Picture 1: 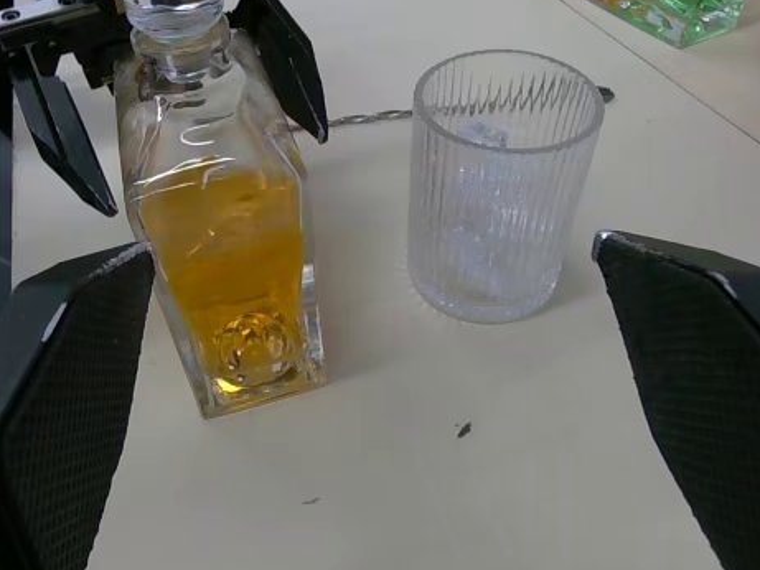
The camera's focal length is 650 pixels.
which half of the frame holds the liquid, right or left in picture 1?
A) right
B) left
B)
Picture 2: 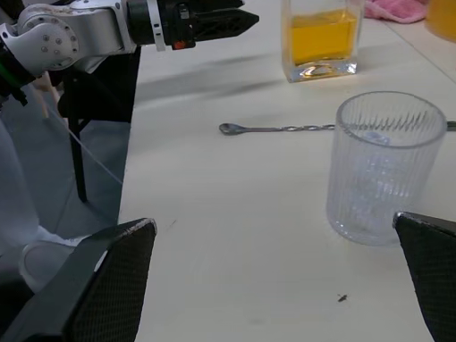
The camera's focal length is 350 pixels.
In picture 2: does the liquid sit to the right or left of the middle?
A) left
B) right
B)
